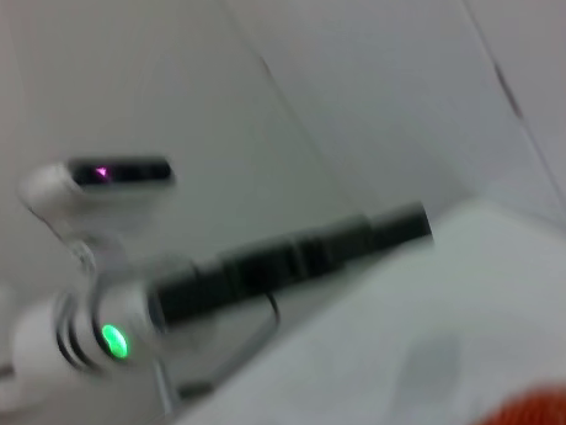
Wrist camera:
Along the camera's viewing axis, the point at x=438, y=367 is 0.577 m out.
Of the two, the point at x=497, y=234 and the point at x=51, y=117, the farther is the point at x=51, y=117.
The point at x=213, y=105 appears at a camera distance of 0.952 m.
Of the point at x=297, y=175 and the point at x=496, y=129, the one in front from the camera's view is the point at x=496, y=129.
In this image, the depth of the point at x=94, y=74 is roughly 0.888 m.
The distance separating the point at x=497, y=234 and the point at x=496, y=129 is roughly 0.127 m.
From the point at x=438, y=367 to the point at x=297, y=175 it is 0.482 m.
